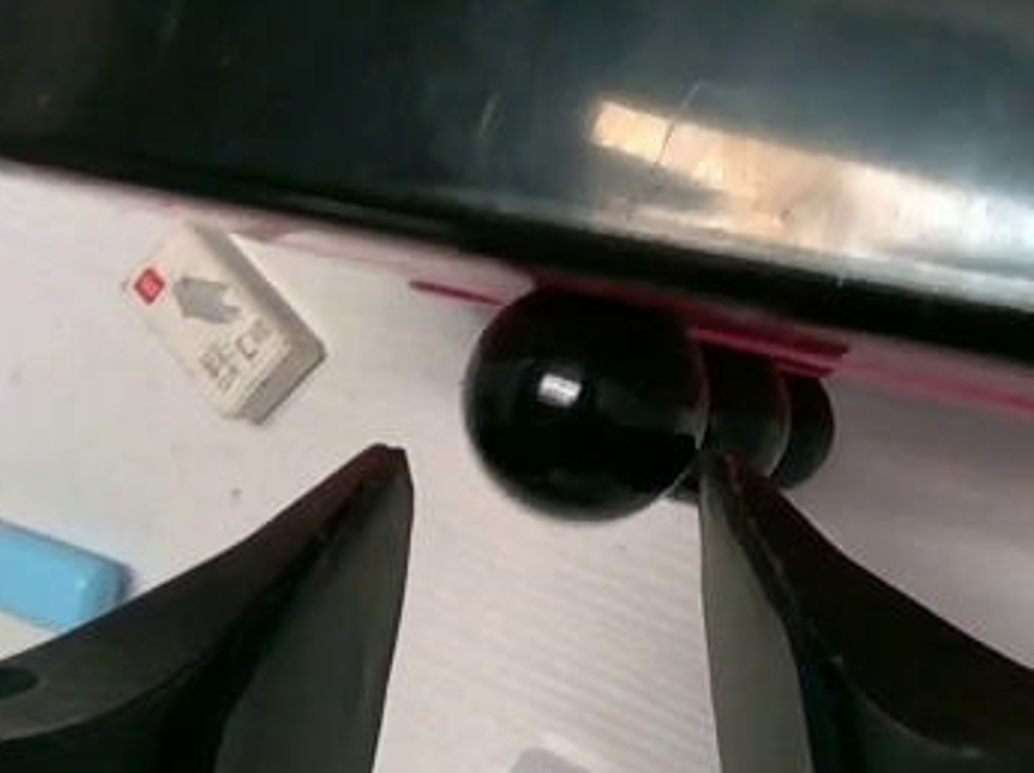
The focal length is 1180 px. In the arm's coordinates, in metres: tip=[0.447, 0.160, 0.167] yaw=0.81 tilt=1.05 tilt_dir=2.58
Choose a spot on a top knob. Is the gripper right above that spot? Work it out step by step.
Top knob: at (585, 396)
Where the gripper would land: (553, 477)
Error right in the picture ≈ 0.008 m
Error up in the picture ≈ 0.009 m
Picture right, in the arm's axes = (cos(yaw), sin(yaw)) = (cos(0.81), sin(0.81)) = (0.689, 0.724)
Picture up, in the arm's axes = (-sin(yaw), cos(yaw)) = (-0.724, 0.689)
Move = error right * picture right + error up * picture up = 0.008 * (0.689, 0.724) + 0.009 * (-0.724, 0.689) = (-0.001, 0.012) m
Goal = tip + move = (0.447, 0.160) + (-0.001, 0.012) = (0.446, 0.172) m
Distance to move = sqrt((-0.001)^2 + 0.012^2) = 0.012 m
Lined up (within 0.02 m)? 0.012 < 0.02, so yes
